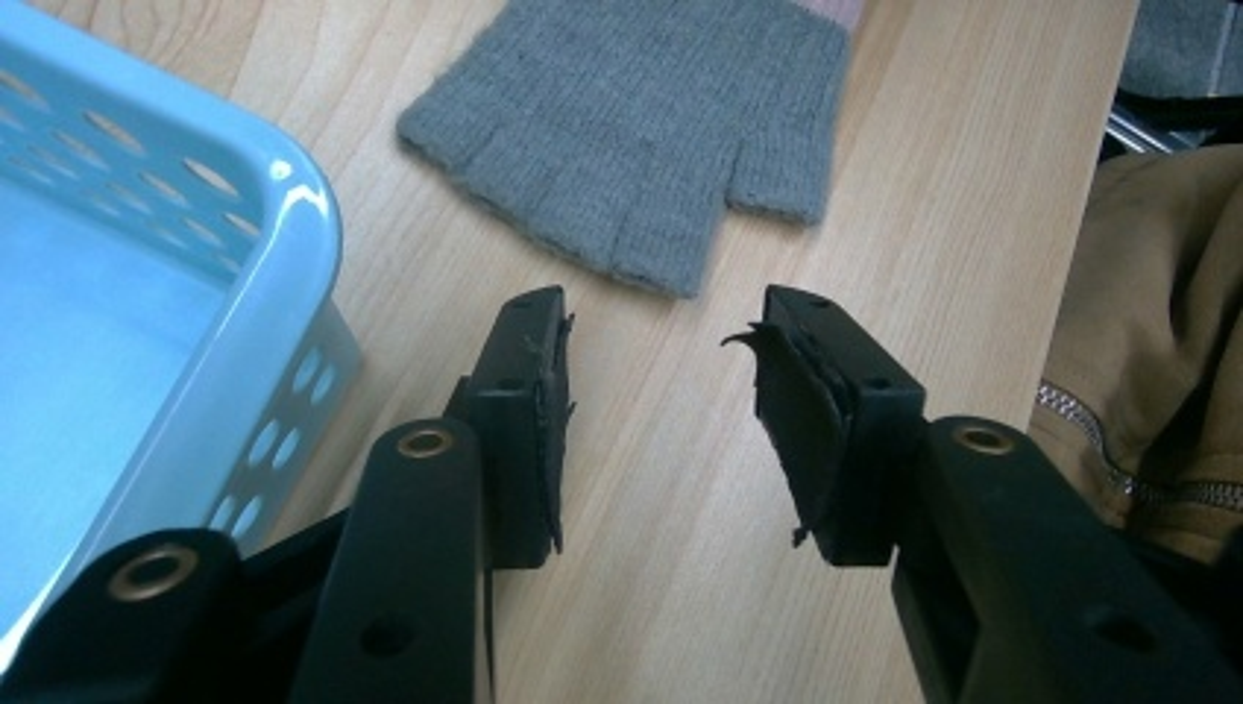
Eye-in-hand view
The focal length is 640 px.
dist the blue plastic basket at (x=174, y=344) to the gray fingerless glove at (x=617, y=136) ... 12.7 cm
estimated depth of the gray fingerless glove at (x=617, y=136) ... 18.6 cm
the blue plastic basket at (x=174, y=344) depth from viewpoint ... 14.9 cm
